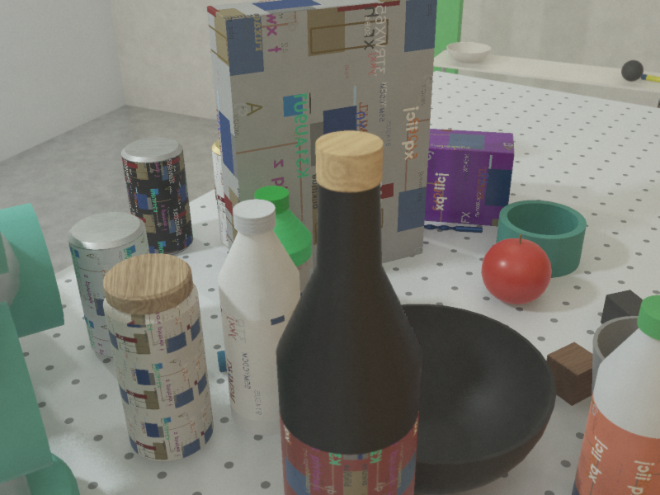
Check whether the distance from the camera to the can at pixel 159,192 is below 30 cm. nope
Check whether the distance from the camera to the bottle at pixel 256,315 is below 40 cm. nope
Check whether the distance from the camera to point 406,448 is below 60 cm. yep
Check whether the distance from the camera to point 623,264 is below 37 cm. nope
Check whether the distance from the camera to point 240,342 is below 40 cm. nope
Check whether the distance from the camera to point 562,355 is below 100 cm. yep
Point 481,298 or point 14,484: which one is farther away from the camera? point 481,298
what depth is point 249,37 at
Answer in cm. about 64.2 cm
